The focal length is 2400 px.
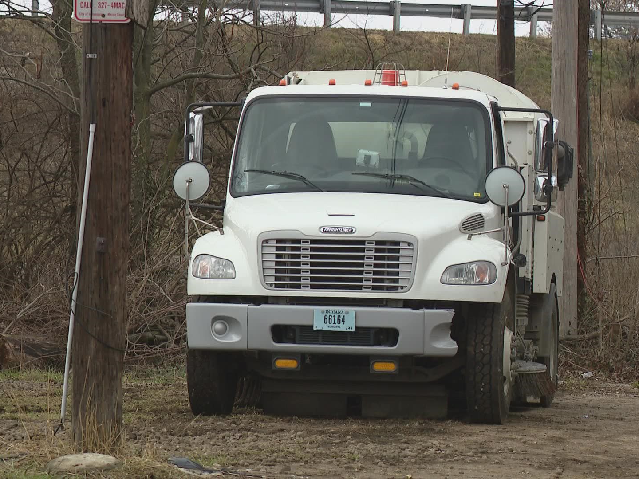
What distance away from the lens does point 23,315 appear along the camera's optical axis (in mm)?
25744

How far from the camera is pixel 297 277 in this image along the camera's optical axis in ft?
57.3

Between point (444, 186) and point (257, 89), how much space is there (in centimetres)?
202

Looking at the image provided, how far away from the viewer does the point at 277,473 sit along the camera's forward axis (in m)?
13.5

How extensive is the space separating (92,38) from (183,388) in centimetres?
940

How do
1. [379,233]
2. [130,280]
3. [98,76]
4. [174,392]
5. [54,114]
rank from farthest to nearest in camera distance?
[54,114], [130,280], [174,392], [379,233], [98,76]

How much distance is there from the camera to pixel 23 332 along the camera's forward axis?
25.9 metres

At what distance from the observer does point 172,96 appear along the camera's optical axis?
111 feet

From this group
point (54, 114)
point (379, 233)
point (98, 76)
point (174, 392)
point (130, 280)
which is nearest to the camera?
point (98, 76)

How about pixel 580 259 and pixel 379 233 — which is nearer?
pixel 379 233

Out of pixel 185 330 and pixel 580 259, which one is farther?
pixel 580 259

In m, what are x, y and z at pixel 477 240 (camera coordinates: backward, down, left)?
(-18.01, 0.01, -1.18)

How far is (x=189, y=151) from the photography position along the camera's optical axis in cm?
1879

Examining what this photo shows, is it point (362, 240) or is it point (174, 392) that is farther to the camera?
point (174, 392)

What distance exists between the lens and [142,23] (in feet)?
45.6

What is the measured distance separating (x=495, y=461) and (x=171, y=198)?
1622 cm

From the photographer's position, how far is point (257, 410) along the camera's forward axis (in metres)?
19.3

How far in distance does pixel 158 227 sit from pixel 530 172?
28.9 feet

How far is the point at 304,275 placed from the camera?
57.0 ft

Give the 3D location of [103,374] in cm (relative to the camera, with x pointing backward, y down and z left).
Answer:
(-1382, 78, 124)

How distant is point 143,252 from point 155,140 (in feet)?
21.3

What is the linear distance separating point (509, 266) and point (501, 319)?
1.40 m

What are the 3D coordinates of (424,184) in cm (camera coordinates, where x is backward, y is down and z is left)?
(-1880, -43, -82)
